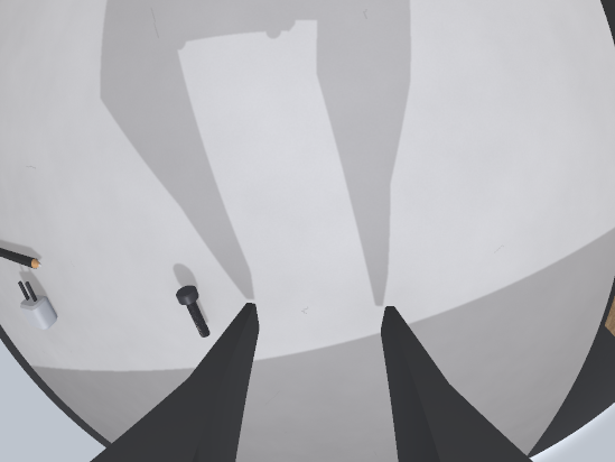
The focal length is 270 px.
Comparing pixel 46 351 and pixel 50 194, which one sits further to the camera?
pixel 46 351

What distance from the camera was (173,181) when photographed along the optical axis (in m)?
0.110

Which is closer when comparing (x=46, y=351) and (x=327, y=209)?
(x=327, y=209)

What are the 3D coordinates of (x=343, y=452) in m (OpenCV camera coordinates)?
(0.031, 0.215, 0.203)

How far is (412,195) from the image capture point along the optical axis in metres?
0.104

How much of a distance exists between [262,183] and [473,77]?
9.7cm

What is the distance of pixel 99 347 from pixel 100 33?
225mm

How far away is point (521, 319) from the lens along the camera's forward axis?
12.7 cm

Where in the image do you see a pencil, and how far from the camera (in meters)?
(18,257), 0.136 meters

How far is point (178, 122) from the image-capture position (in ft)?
0.326

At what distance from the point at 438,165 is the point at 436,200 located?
0.015 meters

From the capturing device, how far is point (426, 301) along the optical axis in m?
0.124

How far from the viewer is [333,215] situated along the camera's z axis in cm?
11.1

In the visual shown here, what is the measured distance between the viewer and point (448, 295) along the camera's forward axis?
122 mm

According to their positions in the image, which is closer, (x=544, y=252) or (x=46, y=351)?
(x=544, y=252)

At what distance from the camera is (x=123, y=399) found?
0.675 feet

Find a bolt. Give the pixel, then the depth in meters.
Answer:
(189, 299), 0.122 meters

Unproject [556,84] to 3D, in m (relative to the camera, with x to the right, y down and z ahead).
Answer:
(0.115, -0.069, 0.076)

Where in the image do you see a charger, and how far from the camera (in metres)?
[37,308], 0.141 metres

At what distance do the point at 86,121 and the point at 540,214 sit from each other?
0.770ft
